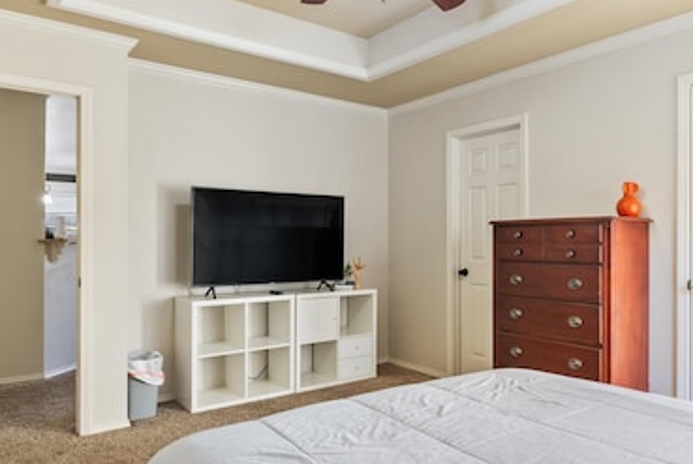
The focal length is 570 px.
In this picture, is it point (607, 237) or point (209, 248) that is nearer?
point (607, 237)

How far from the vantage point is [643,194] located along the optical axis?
318cm

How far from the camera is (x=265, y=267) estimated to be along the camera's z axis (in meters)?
4.39

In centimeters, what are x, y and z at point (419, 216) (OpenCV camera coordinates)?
(66, -13, 494)

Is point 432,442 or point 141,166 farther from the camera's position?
point 141,166

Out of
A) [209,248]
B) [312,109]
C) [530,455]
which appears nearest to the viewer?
[530,455]

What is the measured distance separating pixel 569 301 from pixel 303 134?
2.70 meters

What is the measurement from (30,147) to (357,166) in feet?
9.04

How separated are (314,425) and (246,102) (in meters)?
3.48

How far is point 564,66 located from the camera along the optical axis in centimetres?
364

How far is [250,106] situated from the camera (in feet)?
15.1

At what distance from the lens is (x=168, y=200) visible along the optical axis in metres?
4.30

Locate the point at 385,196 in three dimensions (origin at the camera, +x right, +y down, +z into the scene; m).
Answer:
(0.39, -0.33, 5.32)

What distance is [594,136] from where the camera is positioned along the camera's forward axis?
3.46m

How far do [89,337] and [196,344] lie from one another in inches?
26.1

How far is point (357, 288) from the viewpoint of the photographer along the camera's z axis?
4860 mm

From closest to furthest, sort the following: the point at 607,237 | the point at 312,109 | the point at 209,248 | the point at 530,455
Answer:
the point at 530,455, the point at 607,237, the point at 209,248, the point at 312,109

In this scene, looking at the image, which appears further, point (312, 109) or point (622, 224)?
point (312, 109)

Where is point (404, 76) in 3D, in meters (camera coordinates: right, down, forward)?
(0.45, -1.15, 4.20)

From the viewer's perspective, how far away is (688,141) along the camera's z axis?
2.94 meters

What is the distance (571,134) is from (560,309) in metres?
1.23

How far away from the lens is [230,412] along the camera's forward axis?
395 centimetres

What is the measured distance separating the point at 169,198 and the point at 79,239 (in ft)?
2.86
